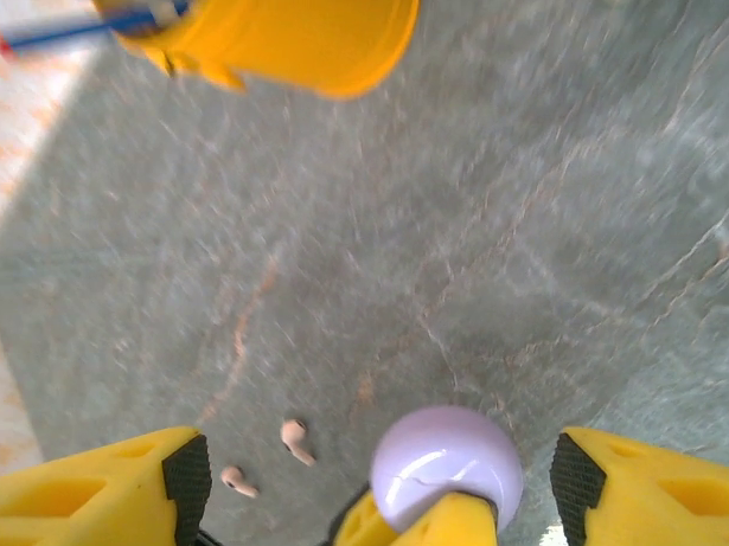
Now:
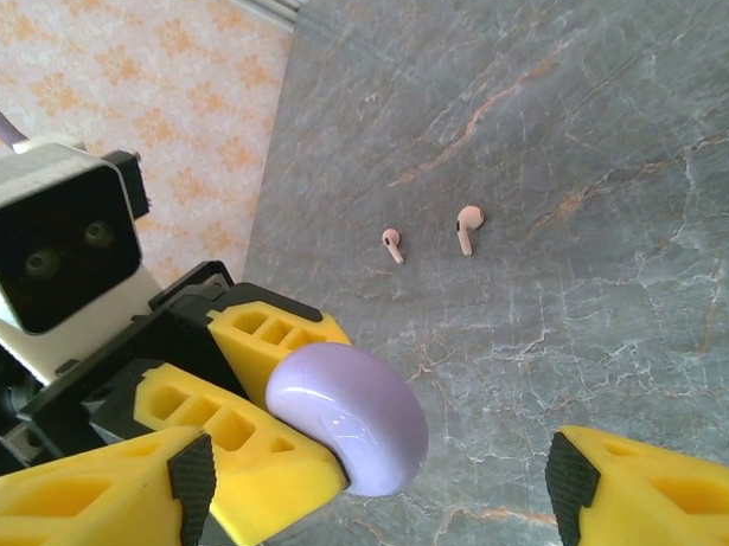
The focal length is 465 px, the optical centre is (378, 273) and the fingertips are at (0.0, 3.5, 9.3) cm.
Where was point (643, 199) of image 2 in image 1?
[415, 366]
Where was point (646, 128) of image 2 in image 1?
[381, 310]
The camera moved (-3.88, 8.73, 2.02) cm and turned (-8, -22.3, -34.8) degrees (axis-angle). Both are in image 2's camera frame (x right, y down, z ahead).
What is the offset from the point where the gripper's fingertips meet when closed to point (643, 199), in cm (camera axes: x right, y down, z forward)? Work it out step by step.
Match in image 1: (415, 366)
Lens distortion: small
Without the rotation = (415, 366) rotated by (8, 22.3, 34.8) degrees = (551, 369)
Shift in y = 369 - 199 = 170 px
Pixels from centre = 369 - 273 = 96 px
Depth = (focal length · move down - pixels from centre · move ahead) / shift = (465 · 8.73 - 96 · 2.02) / 170 = (4059.45 - 193.92) / 170 = 3865.53 / 170 = 22.7 cm
Right of the camera = (x - centre x) · depth / focal length = (643 - 378) · 22.7 / 465 = 12.9 cm
Down from the camera = (y - centre y) · depth / focal length = (199 - 273) · 22.7 / 465 = -3.6 cm
Offset = (right, down, depth) - fingertips = (12.9, -3.6, 22.7) - (0.0, 3.5, 9.3) = (12.9, -7.1, 13.4) cm
Is that point where the fingertips would close? no
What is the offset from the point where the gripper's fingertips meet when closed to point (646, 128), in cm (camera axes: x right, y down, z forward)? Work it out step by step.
Match in image 1: (381, 310)
Lens distortion: small
Without the rotation = (381, 310) rotated by (8, 22.3, 34.8) degrees = (556, 300)
Shift in y = 300 - 128 = 172 px
Pixels from centre = 300 - 273 = 27 px
Depth = (focal length · move down - pixels from centre · move ahead) / shift = (465 · 8.73 - 27 · 2.02) / 172 = (4059.45 - 54.54) / 172 = 4004.91 / 172 = 23.3 cm
Right of the camera ≈ 13.6 cm
Down from the camera ≈ -7.4 cm
Offset = (right, down, depth) - fingertips = (13.6, -7.4, 23.3) - (0.0, 3.5, 9.3) = (13.6, -10.9, 14.0) cm
Is that point where the fingertips would close? no
